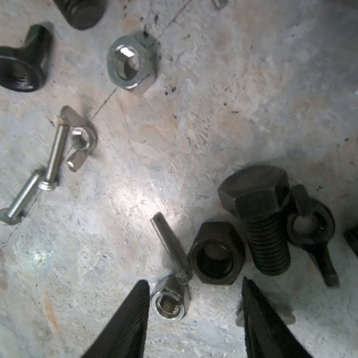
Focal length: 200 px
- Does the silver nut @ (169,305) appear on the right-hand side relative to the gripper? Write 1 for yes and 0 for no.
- 0
